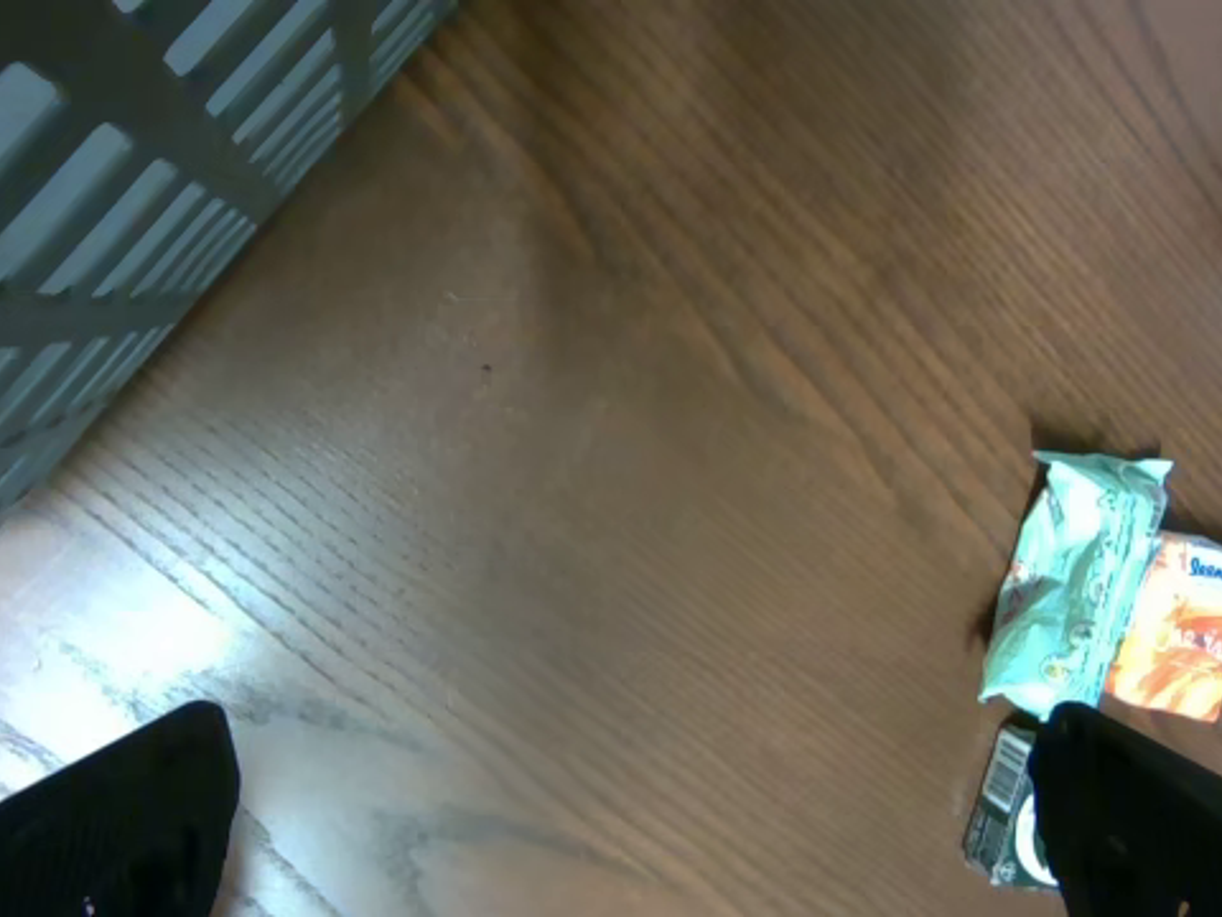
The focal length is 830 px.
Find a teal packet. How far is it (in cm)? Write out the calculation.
Location: (1083, 559)
Opposite edges: (1038, 716), (1106, 457)
Apparent size = sqrt((1106 - 1038)**2 + (716 - 457)**2) = 268 px
Actual size ~ 10.9 cm
Distance from the camera = focal length * actual size / apparent size = 830 * 10.9 / 268 = 33.8 cm
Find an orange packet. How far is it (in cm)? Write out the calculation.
Location: (1200, 587)
Opposite edges: (1159, 708), (1214, 543)
Apparent size = sqrt((1214 - 1159)**2 + (708 - 543)**2) = 174 px
Actual size ~ 7.4 cm
Distance from the camera = focal length * actual size / apparent size = 830 * 7.4 / 174 = 35.3 cm
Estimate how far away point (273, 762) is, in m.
0.296
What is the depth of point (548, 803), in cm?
32.2
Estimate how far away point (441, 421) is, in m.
0.295
